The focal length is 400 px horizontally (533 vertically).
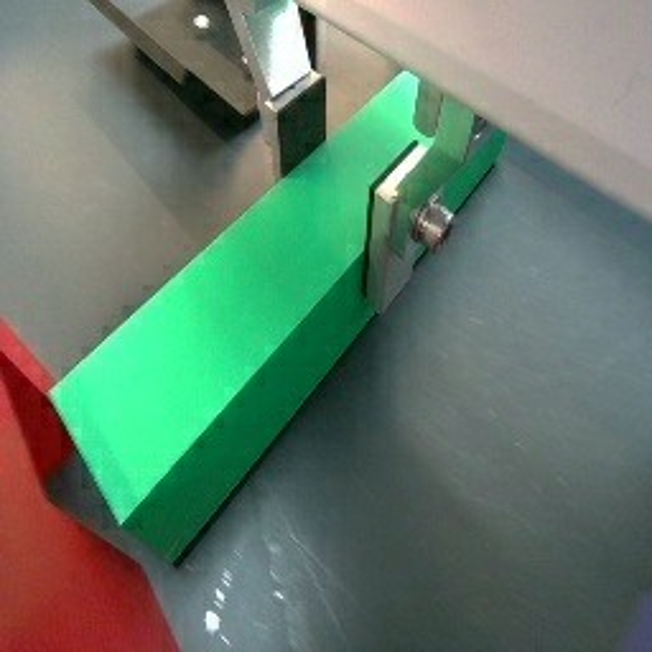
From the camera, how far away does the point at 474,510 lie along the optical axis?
0.424ft

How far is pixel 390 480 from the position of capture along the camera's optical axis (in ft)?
0.44

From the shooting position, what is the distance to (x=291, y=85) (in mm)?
147

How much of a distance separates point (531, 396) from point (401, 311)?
5.4 cm

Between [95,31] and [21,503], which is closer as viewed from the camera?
[21,503]

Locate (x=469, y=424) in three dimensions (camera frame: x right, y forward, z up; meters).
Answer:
(0.054, 0.142, -0.027)

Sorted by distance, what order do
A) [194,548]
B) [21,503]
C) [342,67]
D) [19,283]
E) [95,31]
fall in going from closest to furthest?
[21,503] → [194,548] → [19,283] → [342,67] → [95,31]

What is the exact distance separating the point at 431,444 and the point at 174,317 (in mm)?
93

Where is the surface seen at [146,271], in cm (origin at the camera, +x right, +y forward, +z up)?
(-7.7, 17.7, 1.8)

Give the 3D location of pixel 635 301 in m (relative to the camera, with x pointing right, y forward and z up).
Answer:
(0.131, 0.163, 0.007)

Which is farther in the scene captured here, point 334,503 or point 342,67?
point 342,67

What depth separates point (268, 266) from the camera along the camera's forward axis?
13.6 centimetres

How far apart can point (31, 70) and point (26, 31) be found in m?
0.04

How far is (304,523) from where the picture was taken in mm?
129

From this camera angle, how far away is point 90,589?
8.0 cm

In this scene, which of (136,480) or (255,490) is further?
(255,490)

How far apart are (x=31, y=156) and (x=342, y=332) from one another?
0.632 ft

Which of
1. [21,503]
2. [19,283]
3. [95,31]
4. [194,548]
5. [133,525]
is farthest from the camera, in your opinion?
[95,31]

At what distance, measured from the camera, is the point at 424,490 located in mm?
132

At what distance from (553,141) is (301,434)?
10.5 cm

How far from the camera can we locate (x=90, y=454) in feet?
0.35

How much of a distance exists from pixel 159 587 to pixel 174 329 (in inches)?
2.36

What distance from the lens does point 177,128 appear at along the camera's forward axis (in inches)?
8.75
